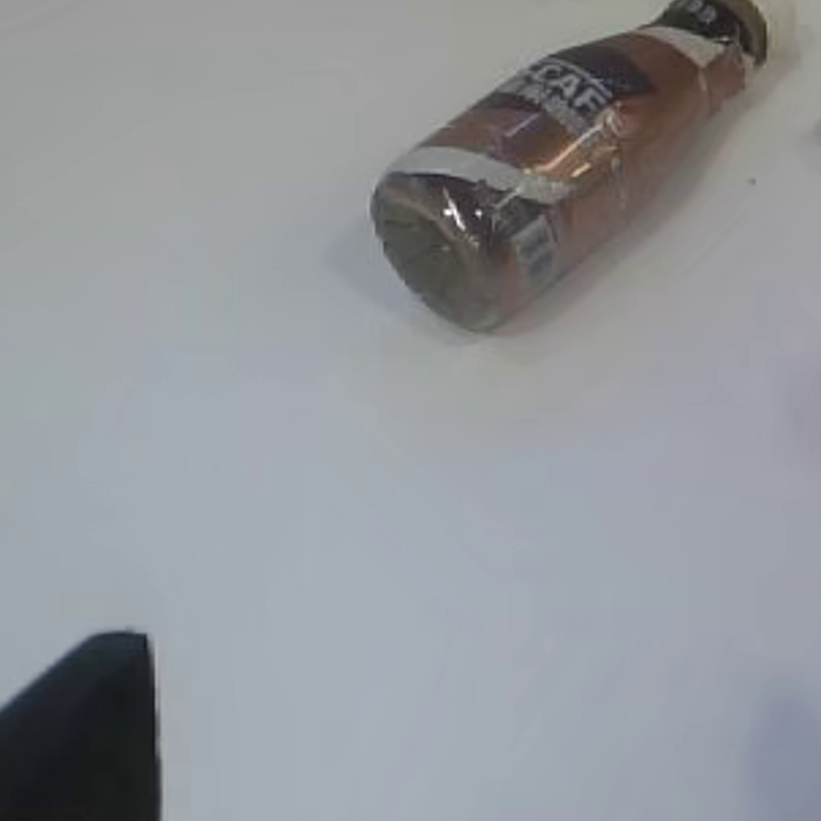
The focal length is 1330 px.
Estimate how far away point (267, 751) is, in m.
0.354
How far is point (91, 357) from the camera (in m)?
0.439
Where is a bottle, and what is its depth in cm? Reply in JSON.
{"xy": [498, 205], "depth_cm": 38.7}
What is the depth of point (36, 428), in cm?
42.4
